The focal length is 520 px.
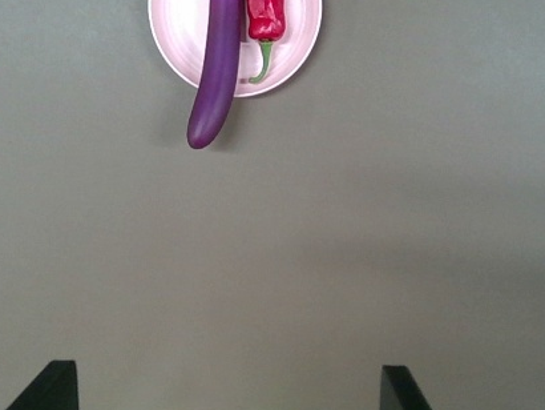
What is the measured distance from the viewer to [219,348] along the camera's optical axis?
70.7 cm

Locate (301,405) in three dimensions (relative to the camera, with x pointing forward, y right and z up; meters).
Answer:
(0.727, 0.040, -0.282)

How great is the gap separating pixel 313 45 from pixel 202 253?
29.5 cm

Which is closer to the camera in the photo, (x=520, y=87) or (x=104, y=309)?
(x=520, y=87)

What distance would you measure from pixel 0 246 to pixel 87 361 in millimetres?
195

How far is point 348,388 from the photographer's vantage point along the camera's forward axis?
0.72m

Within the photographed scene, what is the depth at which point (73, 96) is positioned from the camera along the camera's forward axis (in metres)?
0.63

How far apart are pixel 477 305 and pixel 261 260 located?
297 mm

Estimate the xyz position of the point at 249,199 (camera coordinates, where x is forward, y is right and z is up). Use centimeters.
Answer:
(66.0, -3.0, 0.8)

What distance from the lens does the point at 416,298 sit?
69.1cm

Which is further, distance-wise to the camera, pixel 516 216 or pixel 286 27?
pixel 516 216

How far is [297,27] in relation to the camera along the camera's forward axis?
1.975ft

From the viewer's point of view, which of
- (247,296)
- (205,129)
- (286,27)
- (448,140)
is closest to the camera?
(205,129)

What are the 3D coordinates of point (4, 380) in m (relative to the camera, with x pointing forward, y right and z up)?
(0.717, -0.379, -0.247)

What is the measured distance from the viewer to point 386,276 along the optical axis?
68.4 cm

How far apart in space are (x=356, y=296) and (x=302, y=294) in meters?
0.07

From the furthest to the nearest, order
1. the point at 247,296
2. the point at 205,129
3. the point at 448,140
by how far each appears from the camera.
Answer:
the point at 247,296 → the point at 448,140 → the point at 205,129

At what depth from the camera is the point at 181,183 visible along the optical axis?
65.5 cm

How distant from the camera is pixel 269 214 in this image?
0.66m

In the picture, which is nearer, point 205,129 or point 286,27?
point 205,129

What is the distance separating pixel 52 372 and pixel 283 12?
537mm

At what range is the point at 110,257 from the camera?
0.68 metres

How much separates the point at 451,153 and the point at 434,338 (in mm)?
252
